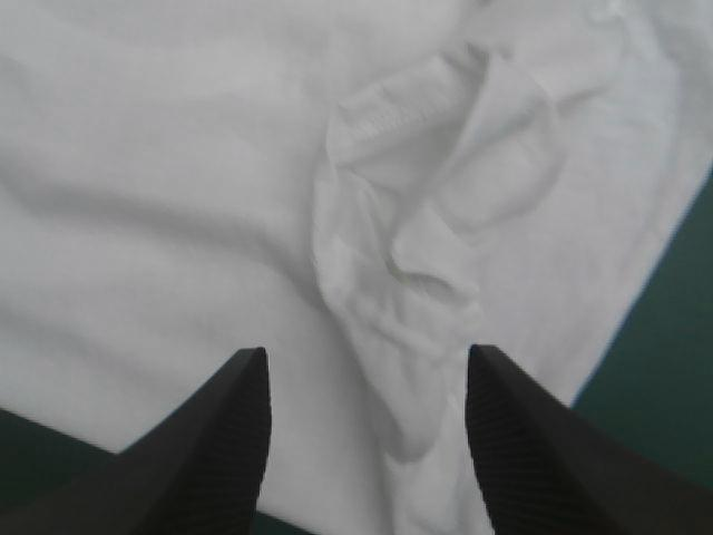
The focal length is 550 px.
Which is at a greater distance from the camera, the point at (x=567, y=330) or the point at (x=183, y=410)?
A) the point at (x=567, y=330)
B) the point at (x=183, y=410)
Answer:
A
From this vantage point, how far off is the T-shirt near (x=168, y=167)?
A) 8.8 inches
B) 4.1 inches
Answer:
A
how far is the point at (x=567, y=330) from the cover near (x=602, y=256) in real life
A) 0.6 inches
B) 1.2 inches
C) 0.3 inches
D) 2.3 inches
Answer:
B
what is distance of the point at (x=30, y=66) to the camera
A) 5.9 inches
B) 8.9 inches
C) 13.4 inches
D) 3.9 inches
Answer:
B
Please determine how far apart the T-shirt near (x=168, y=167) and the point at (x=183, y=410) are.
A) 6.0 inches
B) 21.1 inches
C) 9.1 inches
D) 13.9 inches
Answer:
A
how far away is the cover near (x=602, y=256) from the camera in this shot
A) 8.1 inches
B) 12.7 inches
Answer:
A
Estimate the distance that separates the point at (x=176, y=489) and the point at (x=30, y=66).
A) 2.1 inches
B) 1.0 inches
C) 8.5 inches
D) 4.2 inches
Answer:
C
